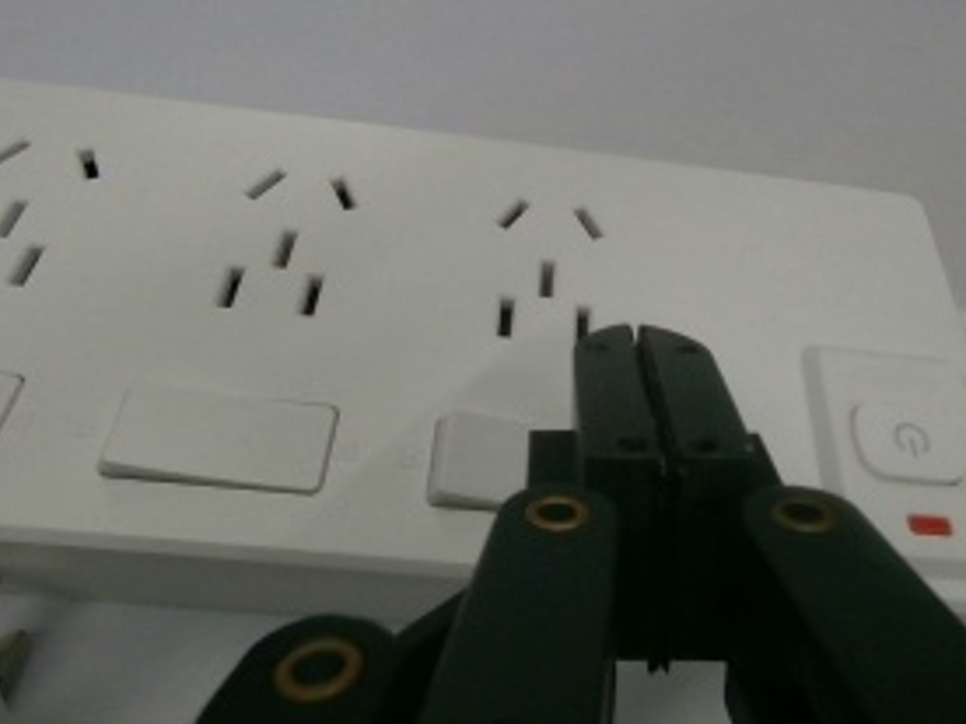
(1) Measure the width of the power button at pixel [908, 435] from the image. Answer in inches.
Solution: Approximately 0.7 inches
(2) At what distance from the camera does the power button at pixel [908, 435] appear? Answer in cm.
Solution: Approximately 11.9 centimetres
